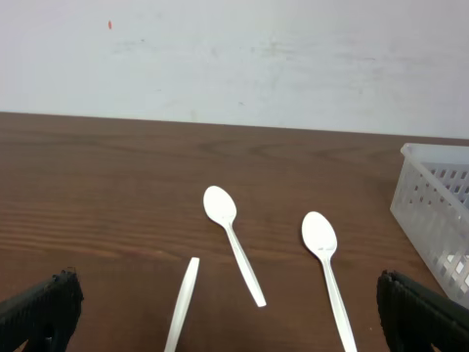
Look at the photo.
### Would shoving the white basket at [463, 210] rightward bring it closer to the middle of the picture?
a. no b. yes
a. no

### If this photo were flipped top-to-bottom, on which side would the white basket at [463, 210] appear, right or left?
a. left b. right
b. right

